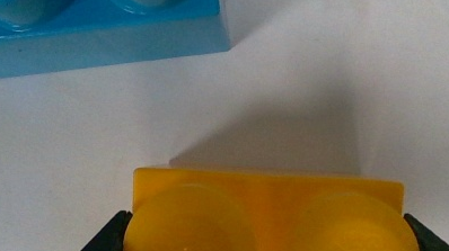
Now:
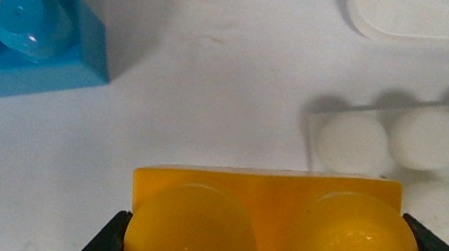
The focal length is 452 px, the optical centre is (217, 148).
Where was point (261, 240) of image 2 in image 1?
moved
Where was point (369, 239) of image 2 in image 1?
moved
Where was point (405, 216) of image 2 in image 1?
on the gripper
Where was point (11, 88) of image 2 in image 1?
[86, 56]
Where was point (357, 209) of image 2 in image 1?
moved
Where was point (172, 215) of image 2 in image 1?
moved
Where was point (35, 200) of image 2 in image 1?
hidden
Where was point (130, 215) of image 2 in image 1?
on the gripper
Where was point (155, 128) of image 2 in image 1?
[303, 120]
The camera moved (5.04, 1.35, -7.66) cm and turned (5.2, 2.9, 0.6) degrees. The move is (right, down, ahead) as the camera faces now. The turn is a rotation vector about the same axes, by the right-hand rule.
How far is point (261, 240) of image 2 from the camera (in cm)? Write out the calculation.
Same point in image 1: it moved, so can't triangulate
Depth ≈ 9.9 cm
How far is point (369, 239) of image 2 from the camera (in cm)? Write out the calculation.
Same point in image 1: it moved, so can't triangulate
Depth ≈ 8.4 cm
